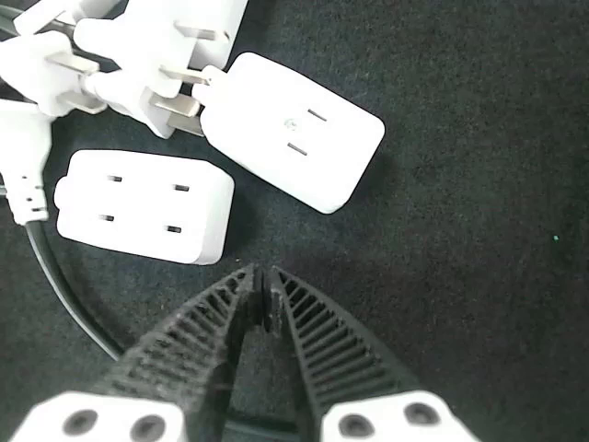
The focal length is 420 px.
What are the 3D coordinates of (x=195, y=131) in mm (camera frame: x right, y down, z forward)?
(-30, -27, 135)

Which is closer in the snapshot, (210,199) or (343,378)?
(343,378)

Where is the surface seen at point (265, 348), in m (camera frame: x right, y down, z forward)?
(-0.008, 0.045, 0.141)

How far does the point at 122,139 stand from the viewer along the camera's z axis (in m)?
0.143

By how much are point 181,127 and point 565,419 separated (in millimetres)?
156

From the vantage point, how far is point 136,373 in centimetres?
8.8

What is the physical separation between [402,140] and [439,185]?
1.9 centimetres

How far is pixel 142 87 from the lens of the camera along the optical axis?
125 millimetres

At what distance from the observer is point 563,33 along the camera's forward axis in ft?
0.444

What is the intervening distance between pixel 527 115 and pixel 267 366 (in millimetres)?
119

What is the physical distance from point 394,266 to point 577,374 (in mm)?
67

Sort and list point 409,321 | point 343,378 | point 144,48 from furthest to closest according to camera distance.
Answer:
point 409,321 > point 144,48 > point 343,378

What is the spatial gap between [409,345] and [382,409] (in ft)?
0.219

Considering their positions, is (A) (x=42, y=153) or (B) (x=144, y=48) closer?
(B) (x=144, y=48)

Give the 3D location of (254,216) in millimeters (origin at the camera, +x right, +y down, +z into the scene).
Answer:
(-12, 1, 142)

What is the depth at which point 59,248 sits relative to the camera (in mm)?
144

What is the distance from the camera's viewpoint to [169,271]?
0.471ft

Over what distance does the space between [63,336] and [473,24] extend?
0.173 metres

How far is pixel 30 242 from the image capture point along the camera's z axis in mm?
143

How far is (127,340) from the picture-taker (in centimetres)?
14.3

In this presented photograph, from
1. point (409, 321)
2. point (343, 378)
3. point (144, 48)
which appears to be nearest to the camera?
point (343, 378)

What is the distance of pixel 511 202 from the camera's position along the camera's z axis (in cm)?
13.8
